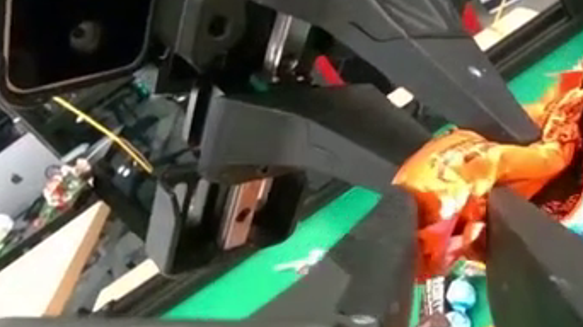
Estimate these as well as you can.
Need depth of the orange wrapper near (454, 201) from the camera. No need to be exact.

The camera is 10 cm from the orange wrapper near (454, 201).

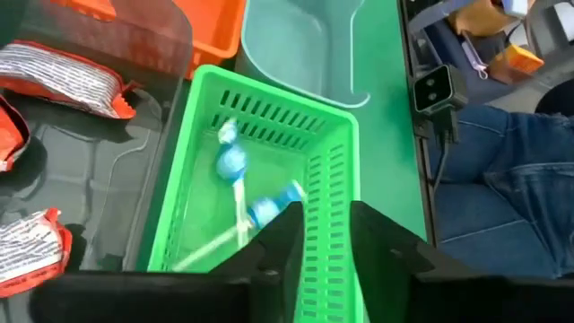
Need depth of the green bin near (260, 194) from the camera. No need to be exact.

The camera is 22 cm from the green bin near (260, 194).

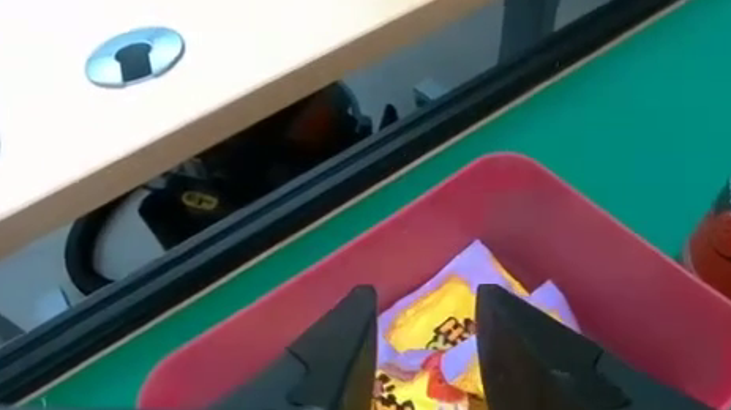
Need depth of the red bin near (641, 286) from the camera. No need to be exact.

The camera is 20 cm from the red bin near (641, 286).

